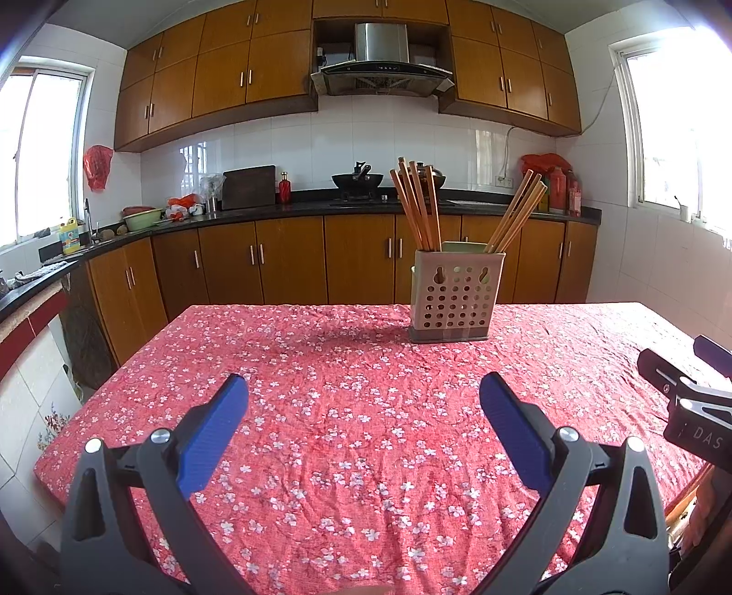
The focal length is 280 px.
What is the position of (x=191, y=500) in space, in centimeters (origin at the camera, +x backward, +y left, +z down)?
(-16.2, 15.1, 17.7)

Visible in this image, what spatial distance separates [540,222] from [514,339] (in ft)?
4.84

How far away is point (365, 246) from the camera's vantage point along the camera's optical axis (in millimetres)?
1519

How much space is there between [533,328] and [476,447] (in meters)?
0.32

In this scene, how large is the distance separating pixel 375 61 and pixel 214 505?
6.130 ft

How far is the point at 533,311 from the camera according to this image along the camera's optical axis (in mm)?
523

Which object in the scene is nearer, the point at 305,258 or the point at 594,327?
the point at 594,327

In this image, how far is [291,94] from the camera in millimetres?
1336

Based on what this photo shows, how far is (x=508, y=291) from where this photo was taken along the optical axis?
5.449 ft

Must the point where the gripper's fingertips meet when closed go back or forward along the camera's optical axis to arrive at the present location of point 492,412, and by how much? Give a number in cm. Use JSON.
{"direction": "back", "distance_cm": 3.5}

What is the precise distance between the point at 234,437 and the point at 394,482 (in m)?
0.17

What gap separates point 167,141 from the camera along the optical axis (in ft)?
5.33

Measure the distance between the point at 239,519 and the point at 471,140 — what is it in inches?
92.83

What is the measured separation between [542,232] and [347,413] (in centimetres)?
177.3

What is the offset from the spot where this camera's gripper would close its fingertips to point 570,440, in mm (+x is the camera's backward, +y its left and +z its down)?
(72, -61, 7)

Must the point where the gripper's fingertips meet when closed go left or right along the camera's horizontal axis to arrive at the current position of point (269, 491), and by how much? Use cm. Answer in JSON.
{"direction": "left", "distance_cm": 8.2}

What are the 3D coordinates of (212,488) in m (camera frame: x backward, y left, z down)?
(-0.181, 0.136, 0.169)

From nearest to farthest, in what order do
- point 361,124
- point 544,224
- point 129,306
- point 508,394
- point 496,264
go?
point 508,394
point 496,264
point 129,306
point 544,224
point 361,124

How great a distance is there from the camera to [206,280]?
1534mm

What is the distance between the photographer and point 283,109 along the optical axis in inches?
61.58

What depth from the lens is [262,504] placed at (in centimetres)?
17.5

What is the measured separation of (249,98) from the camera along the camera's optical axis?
1.32 metres

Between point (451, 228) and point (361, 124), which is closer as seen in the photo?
point (451, 228)

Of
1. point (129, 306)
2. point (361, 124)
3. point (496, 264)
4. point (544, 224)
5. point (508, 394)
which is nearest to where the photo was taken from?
point (508, 394)

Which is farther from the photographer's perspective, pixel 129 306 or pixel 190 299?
pixel 190 299

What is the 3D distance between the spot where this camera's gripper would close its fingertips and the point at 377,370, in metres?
0.24

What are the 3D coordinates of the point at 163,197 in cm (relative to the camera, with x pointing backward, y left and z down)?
(-183.2, 172.5, -86.5)
